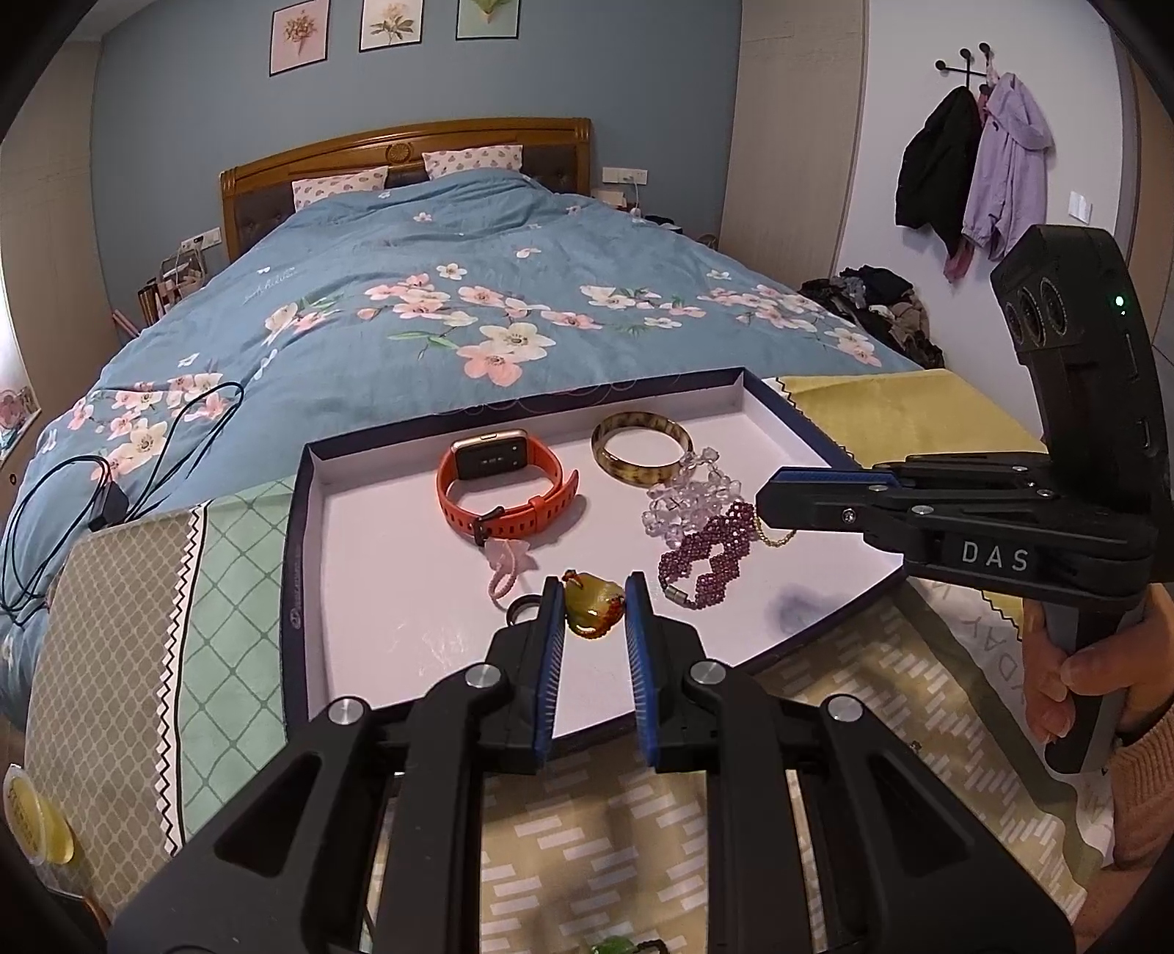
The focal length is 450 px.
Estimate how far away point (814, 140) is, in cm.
149.0
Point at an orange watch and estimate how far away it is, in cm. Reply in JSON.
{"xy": [503, 452], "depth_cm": 24.5}
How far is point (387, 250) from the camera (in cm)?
86.7
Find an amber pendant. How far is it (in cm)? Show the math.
Position in the image: (593, 601)
Opposite edges: (592, 574), (598, 637)
Apparent span = sqrt((598 - 592)^2 + (637 - 574)^2) = 63 px
True span: about 1.8 cm
Distance = focal length * true span / apparent span = 450 * 1.8 / 63 = 12.9 cm
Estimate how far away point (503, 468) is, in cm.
25.0
